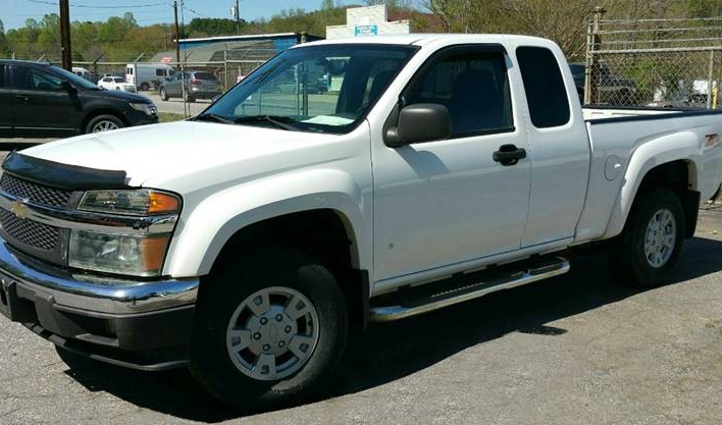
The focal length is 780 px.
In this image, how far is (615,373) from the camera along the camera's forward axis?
474 centimetres

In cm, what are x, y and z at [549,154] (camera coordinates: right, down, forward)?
(128, -39, 529)

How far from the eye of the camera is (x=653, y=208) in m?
6.38

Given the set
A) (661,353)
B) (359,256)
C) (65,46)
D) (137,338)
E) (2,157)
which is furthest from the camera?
(65,46)

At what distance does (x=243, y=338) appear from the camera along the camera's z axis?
3.96 m

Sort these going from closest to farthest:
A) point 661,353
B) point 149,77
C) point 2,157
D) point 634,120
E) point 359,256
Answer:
point 359,256
point 661,353
point 634,120
point 2,157
point 149,77

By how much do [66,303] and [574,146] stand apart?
3543 mm

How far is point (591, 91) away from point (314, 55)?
8.34 metres

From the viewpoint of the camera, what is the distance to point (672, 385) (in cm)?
458

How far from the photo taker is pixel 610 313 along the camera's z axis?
5932 millimetres

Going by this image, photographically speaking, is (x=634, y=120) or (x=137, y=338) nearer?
(x=137, y=338)

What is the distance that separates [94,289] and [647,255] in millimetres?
4620

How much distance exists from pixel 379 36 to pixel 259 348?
8.34 feet

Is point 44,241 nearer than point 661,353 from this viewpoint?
Yes

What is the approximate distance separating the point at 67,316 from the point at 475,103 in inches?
111

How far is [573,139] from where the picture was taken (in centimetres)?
550

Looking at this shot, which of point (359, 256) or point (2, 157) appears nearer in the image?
point (359, 256)

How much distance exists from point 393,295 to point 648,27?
80.2ft

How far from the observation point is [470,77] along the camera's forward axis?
16.6 ft

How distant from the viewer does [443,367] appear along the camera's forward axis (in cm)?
478

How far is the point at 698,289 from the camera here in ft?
21.5

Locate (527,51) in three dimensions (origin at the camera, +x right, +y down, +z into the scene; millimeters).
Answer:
(1172, -1133, 5478)

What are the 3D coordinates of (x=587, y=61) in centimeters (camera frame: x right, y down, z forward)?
(359, -239, 1235)
